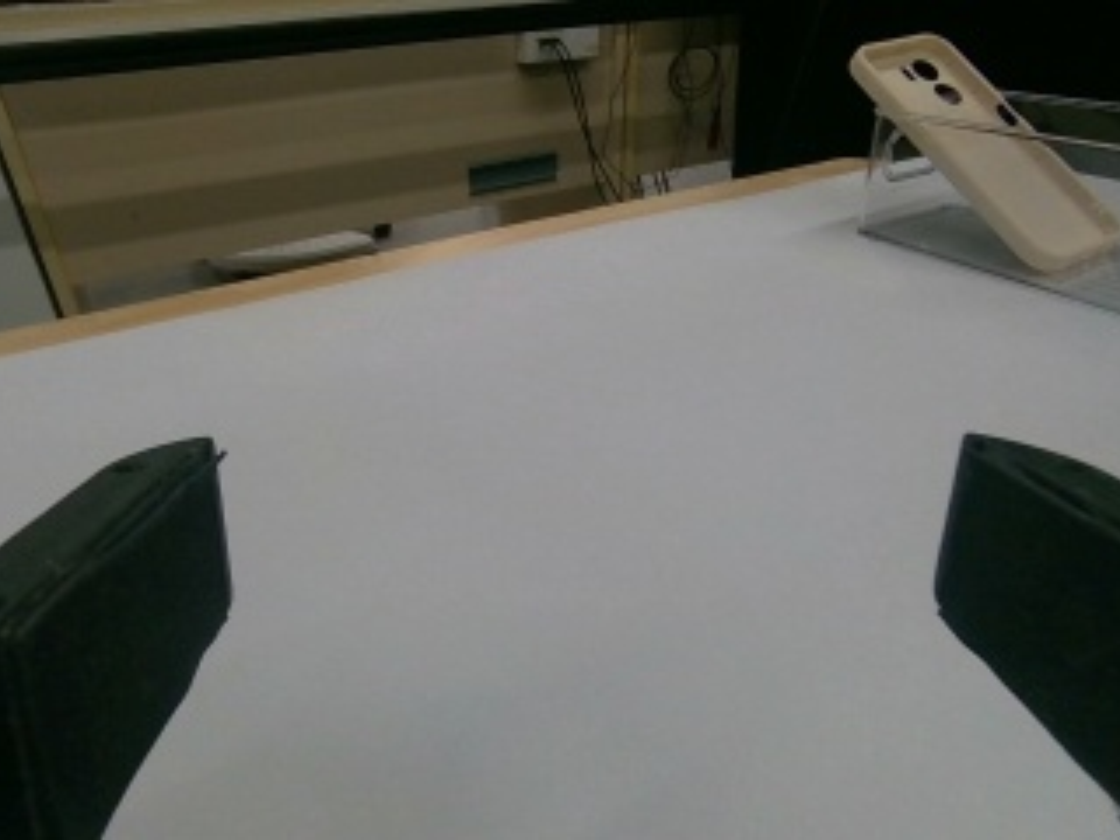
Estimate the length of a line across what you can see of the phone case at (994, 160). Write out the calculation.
Real size ≈ 17.0 cm
Opposite edges: (883, 42), (1087, 258)
Apparent size = √((1087 - 883)² + (258 - 42)²) = 297 px
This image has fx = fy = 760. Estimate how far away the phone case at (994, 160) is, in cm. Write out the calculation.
Distance from the camera = focal length × real size / apparent size = 760 × 17.0 / 297 = 43.5 cm
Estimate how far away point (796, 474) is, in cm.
26.0
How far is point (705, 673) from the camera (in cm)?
19.0
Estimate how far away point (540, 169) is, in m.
1.64
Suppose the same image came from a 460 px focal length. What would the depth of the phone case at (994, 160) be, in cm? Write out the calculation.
Distance from the camera = focal length × real size / apparent size = 460 × 17.0 / 297 = 26.3 cm
